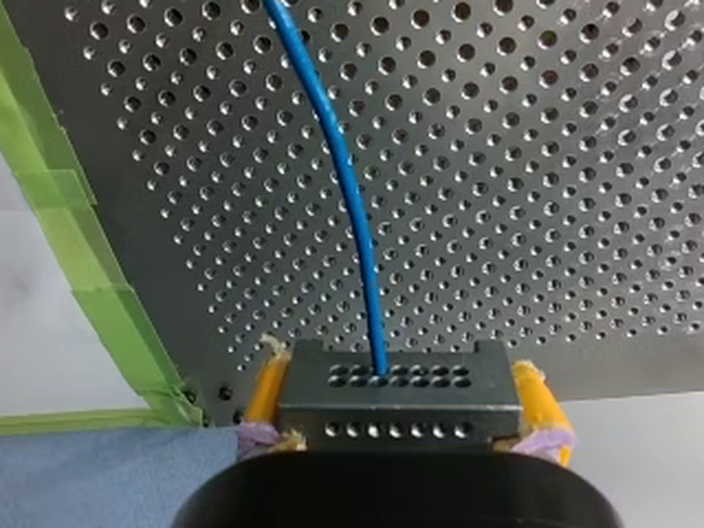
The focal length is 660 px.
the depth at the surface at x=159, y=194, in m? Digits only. 0.406
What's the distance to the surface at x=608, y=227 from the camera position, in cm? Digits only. 39.0
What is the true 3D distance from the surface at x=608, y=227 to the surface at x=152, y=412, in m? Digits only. 0.382
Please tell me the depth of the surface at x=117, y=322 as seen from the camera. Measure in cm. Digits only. 47.8
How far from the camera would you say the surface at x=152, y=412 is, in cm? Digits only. 55.0
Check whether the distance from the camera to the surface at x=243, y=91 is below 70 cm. yes
